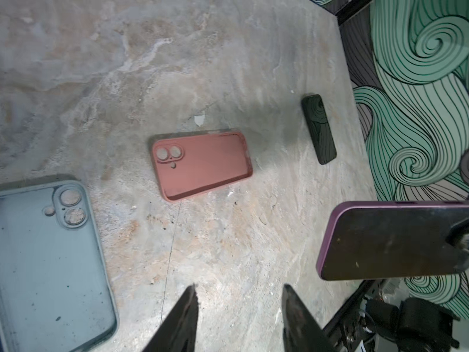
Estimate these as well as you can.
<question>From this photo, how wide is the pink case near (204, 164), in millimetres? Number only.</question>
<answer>78</answer>
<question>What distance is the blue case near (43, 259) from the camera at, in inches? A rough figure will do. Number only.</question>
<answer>7</answer>
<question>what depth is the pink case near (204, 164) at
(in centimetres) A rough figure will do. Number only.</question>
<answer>28</answer>
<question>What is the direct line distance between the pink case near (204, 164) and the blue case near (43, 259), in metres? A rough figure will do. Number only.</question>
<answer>0.19</answer>
